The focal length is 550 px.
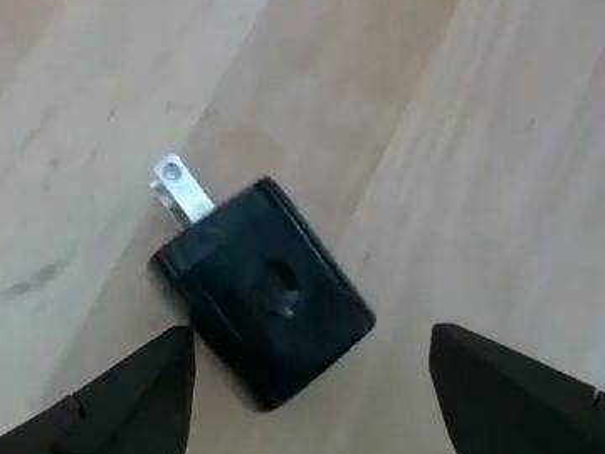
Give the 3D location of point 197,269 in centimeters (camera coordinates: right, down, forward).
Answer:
(-2.2, 0.9, 11.4)

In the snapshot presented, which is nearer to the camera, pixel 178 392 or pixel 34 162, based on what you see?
pixel 178 392

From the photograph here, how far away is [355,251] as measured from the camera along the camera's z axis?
0.14 meters

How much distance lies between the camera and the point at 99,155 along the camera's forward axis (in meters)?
0.14

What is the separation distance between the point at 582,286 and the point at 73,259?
0.14 m

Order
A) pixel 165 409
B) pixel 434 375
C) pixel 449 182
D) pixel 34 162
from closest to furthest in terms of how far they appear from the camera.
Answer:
pixel 165 409 < pixel 434 375 < pixel 34 162 < pixel 449 182

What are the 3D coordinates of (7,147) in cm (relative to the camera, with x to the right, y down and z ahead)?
(-7.4, -2.0, 13.2)

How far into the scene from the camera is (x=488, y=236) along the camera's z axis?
0.15 meters

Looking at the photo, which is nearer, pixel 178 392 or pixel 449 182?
pixel 178 392

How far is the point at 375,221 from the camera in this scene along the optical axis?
0.481 ft

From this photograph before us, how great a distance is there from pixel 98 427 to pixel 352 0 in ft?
0.44

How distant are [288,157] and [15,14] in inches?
3.18

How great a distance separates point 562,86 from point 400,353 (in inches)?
3.64

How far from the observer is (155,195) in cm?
13.7

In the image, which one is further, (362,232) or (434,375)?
(362,232)

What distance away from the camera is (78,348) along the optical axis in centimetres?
12.6

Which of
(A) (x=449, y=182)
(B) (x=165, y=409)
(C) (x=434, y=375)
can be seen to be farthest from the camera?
(A) (x=449, y=182)

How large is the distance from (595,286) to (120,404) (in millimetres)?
135

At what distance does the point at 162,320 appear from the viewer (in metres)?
0.13

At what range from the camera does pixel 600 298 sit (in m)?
0.15

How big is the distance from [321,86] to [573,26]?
0.266ft

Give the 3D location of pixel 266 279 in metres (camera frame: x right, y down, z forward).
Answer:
(-0.008, 0.011, 0.116)

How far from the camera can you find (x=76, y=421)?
64mm
